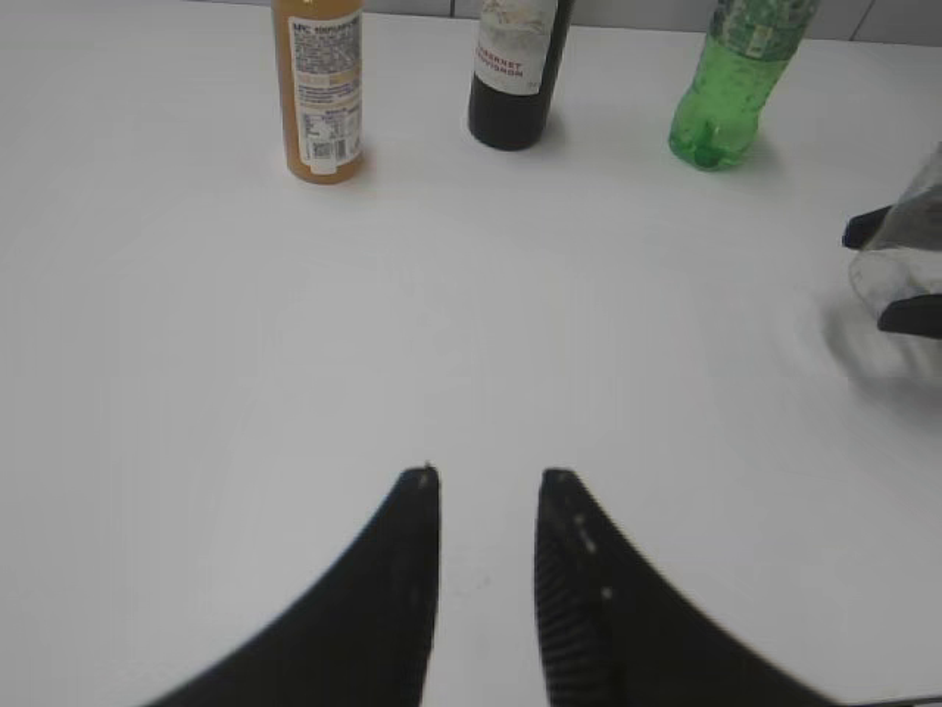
axial distance tip to the cup located at column 901, row 251:
25cm
L/R of the cup located at column 901, row 251 w.r.t. gripper:
Right
